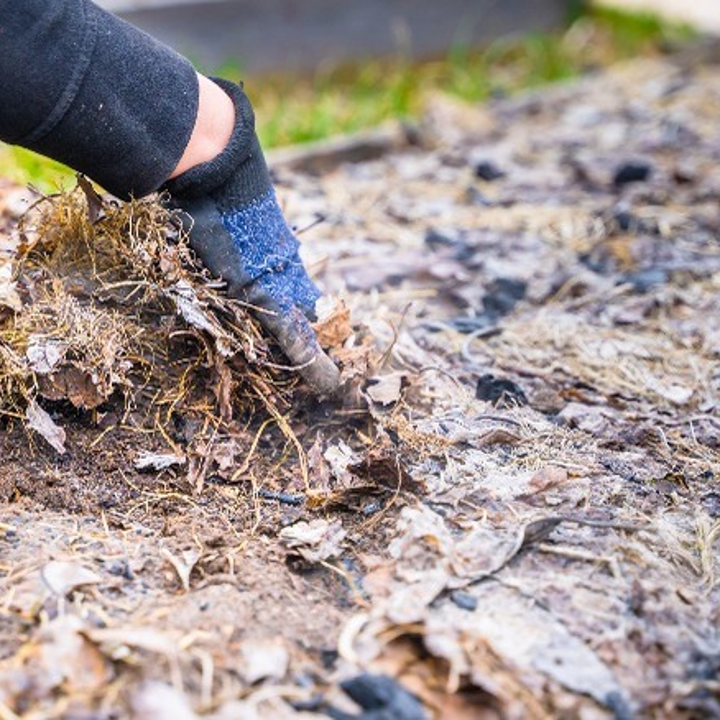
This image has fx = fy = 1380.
Which of the two, the blue and black glove @ (x=253, y=244) or the spot at pixel (x=650, y=581), is further from the camera? Reply in plain English. Answer: The blue and black glove @ (x=253, y=244), by depth.
Which of the two, the spot at pixel (x=676, y=390) or the spot at pixel (x=484, y=508), is further from the camera? Reply in plain English. Answer: The spot at pixel (x=676, y=390), by depth.
depth from camera for the clump of thatch @ (x=109, y=324)
In inches, please. Reply in plain English. Answer: The camera is 29.9 inches from the clump of thatch @ (x=109, y=324).
